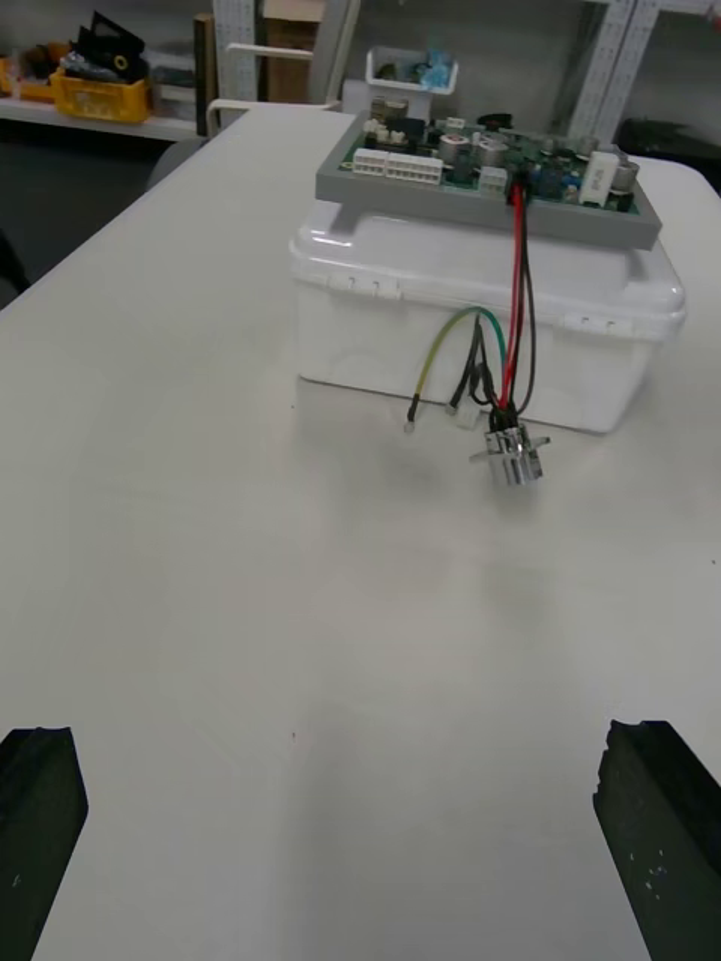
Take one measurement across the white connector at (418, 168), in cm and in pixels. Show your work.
Physical span ≈ 3.4 cm
Edges: (386, 164), (442, 172)
Apparent span = √((442 − 386)² + (172 − 164)²) = 57 px
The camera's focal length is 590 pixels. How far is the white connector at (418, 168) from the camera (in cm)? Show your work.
Distance from the camera = focal length × physical span / apparent span = 590 × 3.4 / 57 = 35.2 cm
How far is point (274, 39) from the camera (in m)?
2.260
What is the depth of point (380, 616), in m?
0.310
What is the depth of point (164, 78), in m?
2.459
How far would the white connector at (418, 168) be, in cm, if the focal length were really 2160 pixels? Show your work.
Distance from the camera = focal length × physical span / apparent span = 2160 × 3.4 / 57 = 128.8 cm
